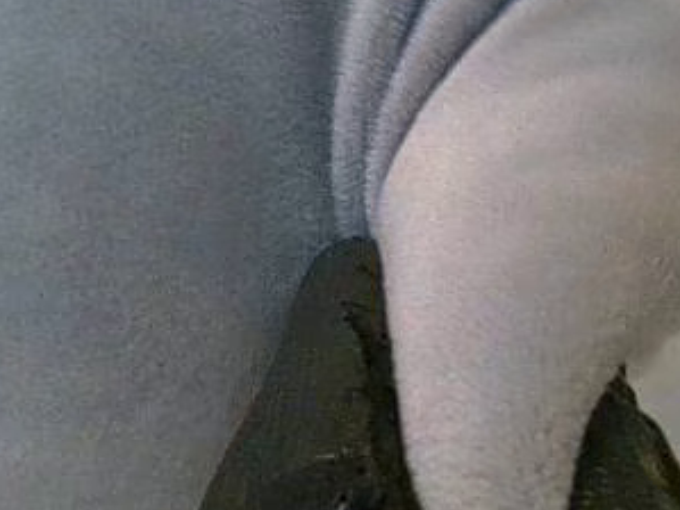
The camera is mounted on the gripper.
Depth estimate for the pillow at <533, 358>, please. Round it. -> approx. 7 centimeters
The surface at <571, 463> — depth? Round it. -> approx. 6 centimeters
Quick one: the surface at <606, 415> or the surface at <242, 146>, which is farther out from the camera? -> the surface at <242, 146>
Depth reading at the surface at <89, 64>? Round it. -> approx. 9 centimeters
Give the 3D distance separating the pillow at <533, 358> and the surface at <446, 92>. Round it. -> approx. 3 centimeters
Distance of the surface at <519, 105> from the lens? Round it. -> approx. 8 centimeters
